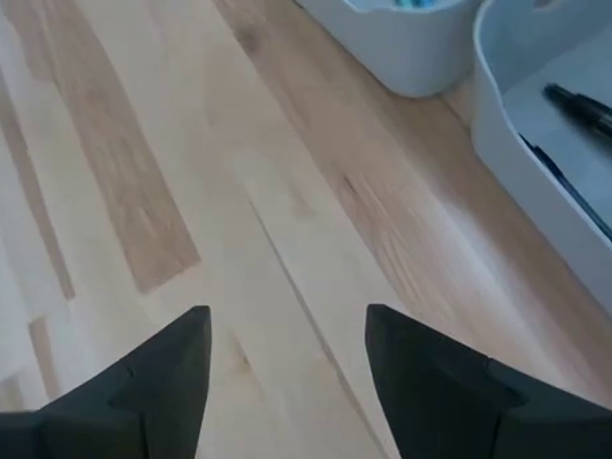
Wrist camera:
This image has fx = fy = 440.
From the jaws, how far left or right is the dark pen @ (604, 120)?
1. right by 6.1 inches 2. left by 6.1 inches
1
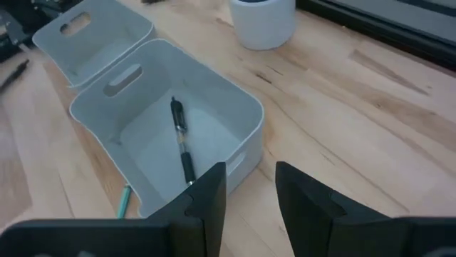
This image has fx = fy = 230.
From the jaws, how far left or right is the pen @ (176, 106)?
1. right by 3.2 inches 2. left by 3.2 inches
2
